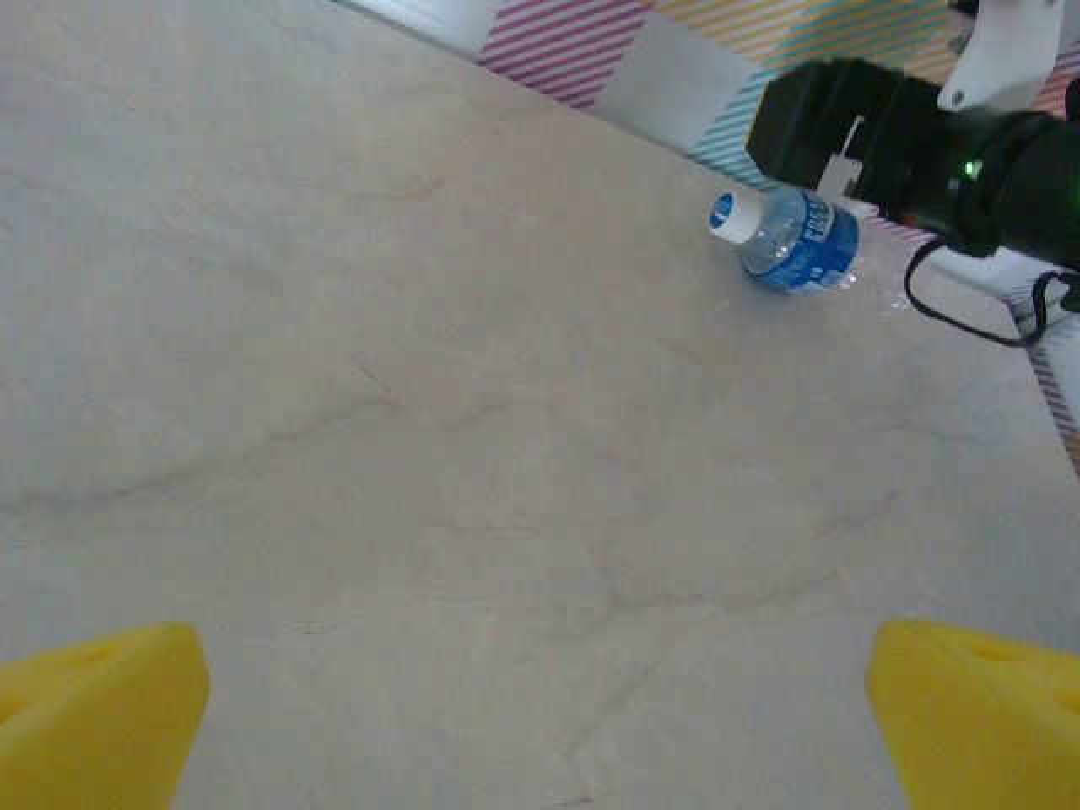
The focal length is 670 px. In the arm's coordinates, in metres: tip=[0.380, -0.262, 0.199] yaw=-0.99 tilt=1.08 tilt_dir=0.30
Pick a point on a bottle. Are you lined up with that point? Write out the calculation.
Bottle: pixel (797, 240)
Going straight down, the gripper lands at: (295, 748)
Error right in the picture ≈ 0.246 m
Error up in the picture ≈ 0.292 m
Picture right, in the arm's axes = (cos(yaw), sin(yaw)) = (cos(-0.99), sin(-0.99)) = (0.549, -0.836)
Picture up, in the arm's axes = (-sin(yaw), cos(yaw)) = (0.836, 0.549)
Move = error right × picture right + error up × picture up = 0.246 × (0.549, -0.836) + 0.292 × (0.836, 0.549) = (0.379, -0.045) m
Target = tip + move = (0.380, -0.262) + (0.379, -0.045) = (0.759, -0.307) m
Length of the move = √(0.379² + (-0.045)²) = 0.382 m
Lined up (within 0.02 m)? 0.382 ≥ 0.02, so no
